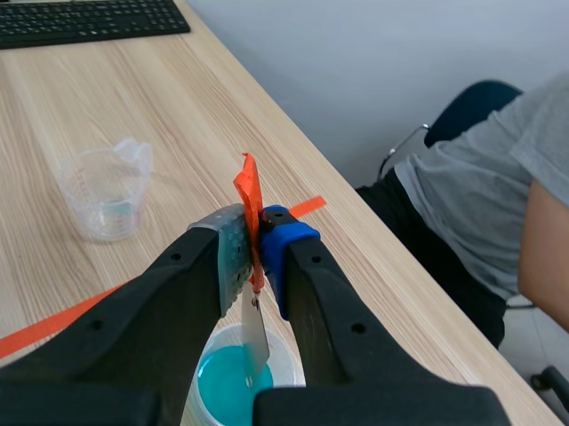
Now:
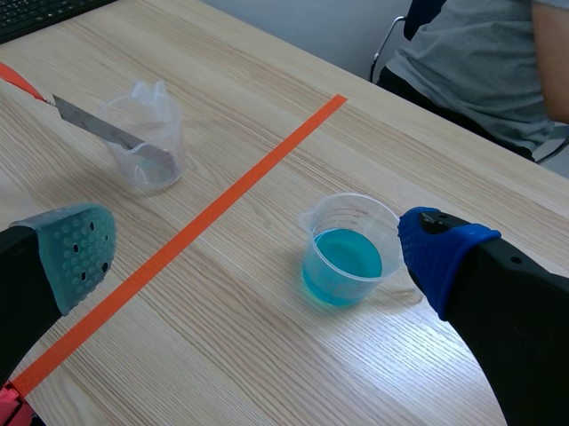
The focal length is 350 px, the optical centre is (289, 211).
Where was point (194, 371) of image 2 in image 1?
out of view
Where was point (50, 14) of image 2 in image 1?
[94, 32]
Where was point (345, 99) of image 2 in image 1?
[324, 203]
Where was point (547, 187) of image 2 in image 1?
[483, 364]
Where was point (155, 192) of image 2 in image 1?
[102, 241]
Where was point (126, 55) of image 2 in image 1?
[143, 92]
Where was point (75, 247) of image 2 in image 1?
on the gripper
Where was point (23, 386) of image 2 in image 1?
out of view
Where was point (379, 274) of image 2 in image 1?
hidden
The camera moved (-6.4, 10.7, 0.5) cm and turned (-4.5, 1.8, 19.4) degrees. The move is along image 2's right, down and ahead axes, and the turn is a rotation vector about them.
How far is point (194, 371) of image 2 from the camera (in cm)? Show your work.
In image 1: out of view, so can't triangulate
Depth: about 31.9 cm
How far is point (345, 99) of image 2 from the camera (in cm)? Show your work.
In image 1: (324, 203)
Lens distortion: small
Corrected for the turn = (324, 203) rotated by (4.5, -1.8, -19.4) degrees = (304, 167)
Shift in y = 167 - 99 = 68 px
Pixels from centre = 167 - 211 = -44 px
Depth = (focal length * move down - pixels from centre * move ahead) / shift = (350 * 10.7 - (-44) * 0.5) / 68 = (3745 - (-22)) / 68 = 3767 / 68 = 55.4 cm
